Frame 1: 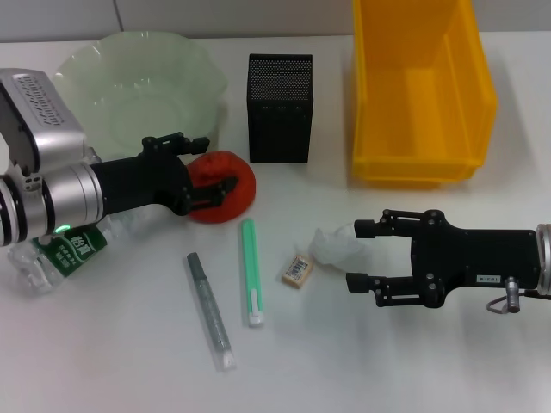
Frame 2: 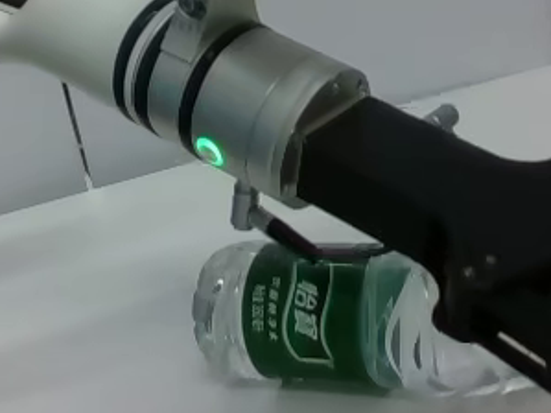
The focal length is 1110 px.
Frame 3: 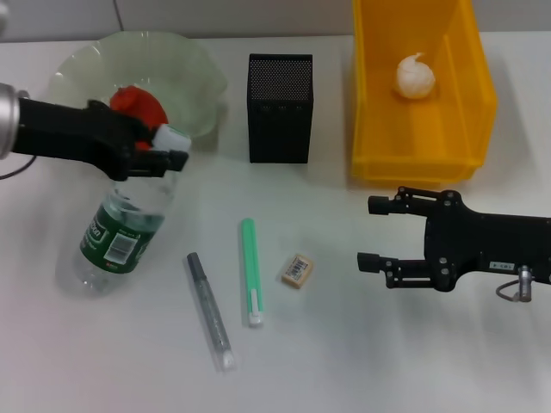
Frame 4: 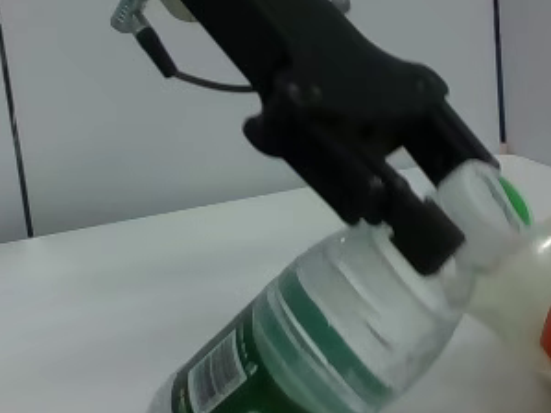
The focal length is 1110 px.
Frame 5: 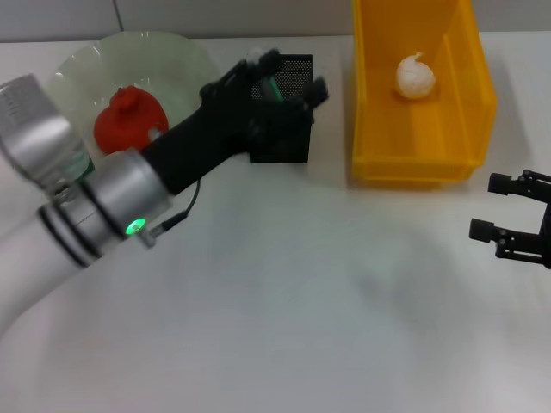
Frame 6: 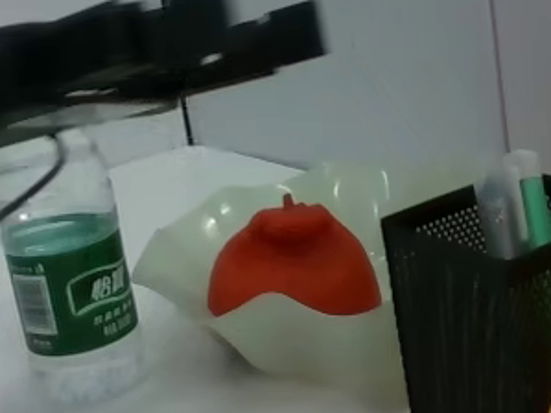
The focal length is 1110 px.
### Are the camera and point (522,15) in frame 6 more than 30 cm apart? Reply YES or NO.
YES

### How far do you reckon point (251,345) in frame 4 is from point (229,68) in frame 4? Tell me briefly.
About 50.5 cm.

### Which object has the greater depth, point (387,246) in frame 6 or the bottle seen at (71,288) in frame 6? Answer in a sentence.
The bottle seen at (71,288) in frame 6 sits farther back.

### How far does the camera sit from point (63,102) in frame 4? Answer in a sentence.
The camera is 85.3 cm from point (63,102) in frame 4.

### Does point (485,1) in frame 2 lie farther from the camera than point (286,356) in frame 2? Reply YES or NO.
YES

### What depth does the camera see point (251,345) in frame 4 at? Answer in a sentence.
Its depth is about 40.4 cm.

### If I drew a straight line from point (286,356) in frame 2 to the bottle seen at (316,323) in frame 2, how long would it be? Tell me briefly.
Around 2.1 cm, point to point.

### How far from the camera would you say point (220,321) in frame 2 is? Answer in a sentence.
It's roughly 48.7 cm from the lens.

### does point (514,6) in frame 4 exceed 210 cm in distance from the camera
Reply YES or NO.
NO

